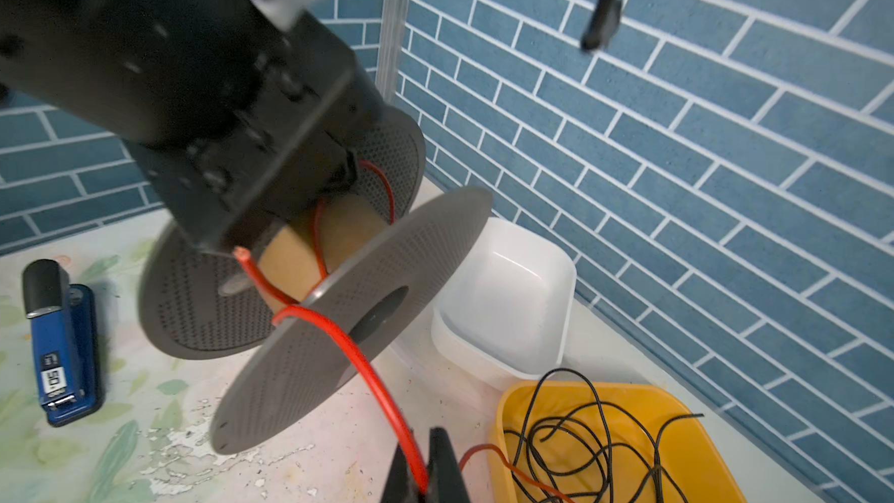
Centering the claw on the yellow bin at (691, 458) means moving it 30.2 cm to the right and 27.1 cm down.
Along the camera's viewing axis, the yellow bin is 37.4 cm out.
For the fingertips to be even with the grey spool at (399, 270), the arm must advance 8.5 cm.
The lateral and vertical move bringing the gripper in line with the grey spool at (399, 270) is 0.8 cm to the left and 0.4 cm up.
